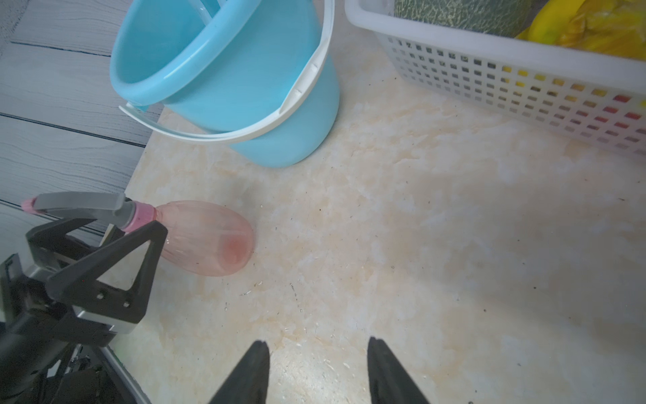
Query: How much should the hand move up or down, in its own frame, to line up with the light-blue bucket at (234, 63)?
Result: The TCP, moving up or down in the end effector's frame to center on the light-blue bucket at (234, 63), needs to go 10.6cm up.
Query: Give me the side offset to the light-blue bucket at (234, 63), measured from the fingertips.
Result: The side-to-side move that centers the gripper on the light-blue bucket is 6.3cm to the left.
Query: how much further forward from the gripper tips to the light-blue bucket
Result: The forward distance from the fingertips along the gripper's axis to the light-blue bucket is 13.1cm.
